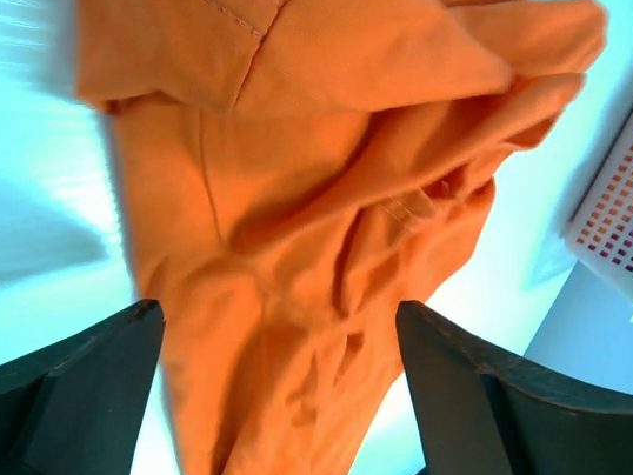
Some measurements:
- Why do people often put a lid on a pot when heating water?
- A lid traps heat, so the water boils sooner.
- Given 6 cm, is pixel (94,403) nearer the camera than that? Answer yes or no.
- No.
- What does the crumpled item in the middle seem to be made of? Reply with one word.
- Fabric
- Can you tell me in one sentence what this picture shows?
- A crumpled piece of orange fabric with visible seams lies on a pale, shiny surface between two dark gripper fingers, with part of a white object with rows of small holes at the right edge.
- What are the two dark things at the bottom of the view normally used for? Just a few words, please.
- Gripping and picking up objects
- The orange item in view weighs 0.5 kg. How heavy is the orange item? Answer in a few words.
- 0.5 kg
